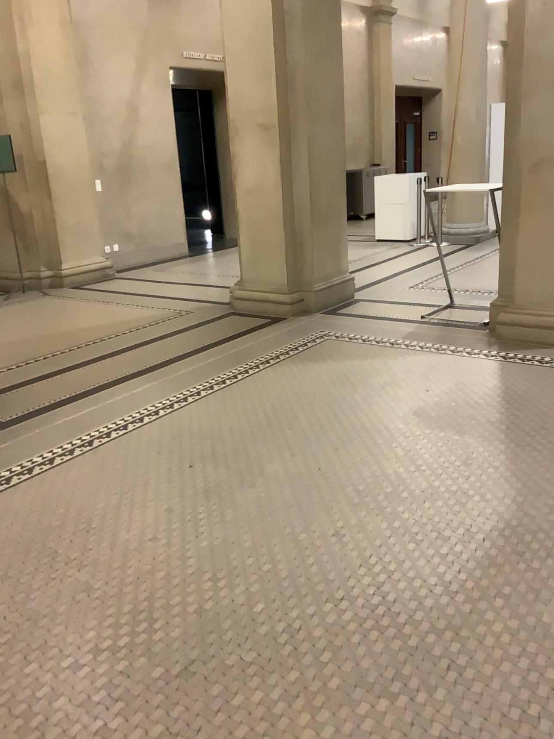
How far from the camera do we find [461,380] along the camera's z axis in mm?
4338

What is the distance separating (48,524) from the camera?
2964mm

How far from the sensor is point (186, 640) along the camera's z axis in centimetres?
221

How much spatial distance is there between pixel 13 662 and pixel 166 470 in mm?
1326

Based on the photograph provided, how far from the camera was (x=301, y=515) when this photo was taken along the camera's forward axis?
9.51ft

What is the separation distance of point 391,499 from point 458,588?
0.65 metres

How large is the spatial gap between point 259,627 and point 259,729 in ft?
1.32

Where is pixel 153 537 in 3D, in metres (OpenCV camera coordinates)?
(-0.50, 0.68, 2.81)

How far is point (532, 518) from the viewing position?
9.06 ft

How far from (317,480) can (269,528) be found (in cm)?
46

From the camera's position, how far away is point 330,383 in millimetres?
4417

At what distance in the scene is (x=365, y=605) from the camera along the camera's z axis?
2.32 metres

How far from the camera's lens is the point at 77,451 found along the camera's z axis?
3.68 meters

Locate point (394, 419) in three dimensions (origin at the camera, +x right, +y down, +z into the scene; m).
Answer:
(0.65, 0.28, 3.81)

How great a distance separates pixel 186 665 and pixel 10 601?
77 cm

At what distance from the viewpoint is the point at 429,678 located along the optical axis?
6.53 feet

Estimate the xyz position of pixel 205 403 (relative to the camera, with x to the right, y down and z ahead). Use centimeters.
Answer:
(-44, 21, 425)

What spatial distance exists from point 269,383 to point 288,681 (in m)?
2.61
